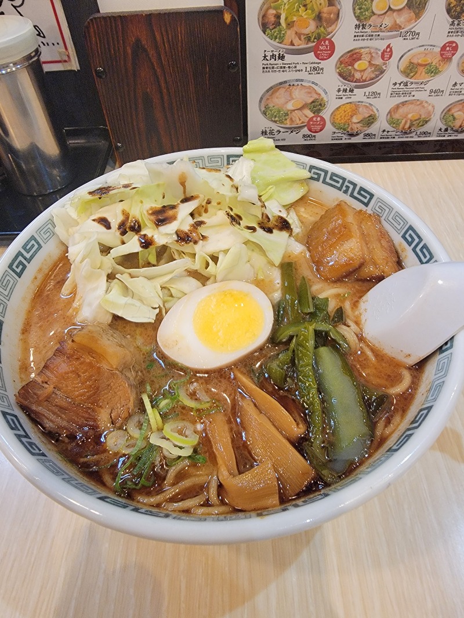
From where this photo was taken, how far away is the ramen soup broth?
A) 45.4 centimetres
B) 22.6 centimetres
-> B)
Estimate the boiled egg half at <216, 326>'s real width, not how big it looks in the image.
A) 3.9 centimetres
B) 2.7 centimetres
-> A)
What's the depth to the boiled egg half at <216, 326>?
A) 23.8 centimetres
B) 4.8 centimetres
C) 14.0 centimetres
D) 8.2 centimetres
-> A)
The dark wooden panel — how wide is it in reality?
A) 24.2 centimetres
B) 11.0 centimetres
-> B)
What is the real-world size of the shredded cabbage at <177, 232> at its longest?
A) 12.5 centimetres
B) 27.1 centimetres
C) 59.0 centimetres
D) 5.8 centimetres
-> A)
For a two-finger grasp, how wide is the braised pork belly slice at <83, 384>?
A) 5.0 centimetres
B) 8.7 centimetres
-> A)
